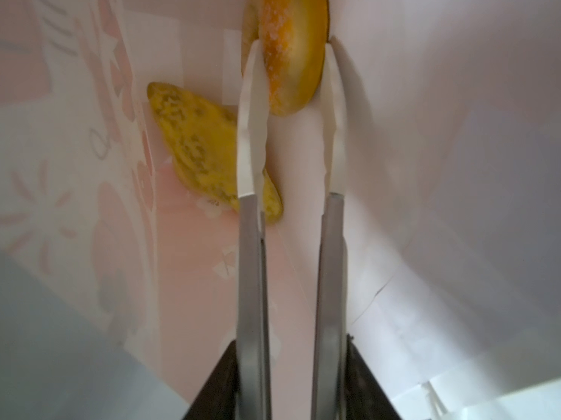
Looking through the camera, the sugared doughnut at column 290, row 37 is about 12.5 cm away.
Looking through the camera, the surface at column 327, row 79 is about 12.7 cm away.
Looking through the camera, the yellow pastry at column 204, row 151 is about 20.6 cm away.
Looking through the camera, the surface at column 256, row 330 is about 8.0 cm away.
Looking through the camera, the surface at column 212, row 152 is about 20.8 cm away.
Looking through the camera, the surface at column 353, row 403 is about 7.3 cm away.
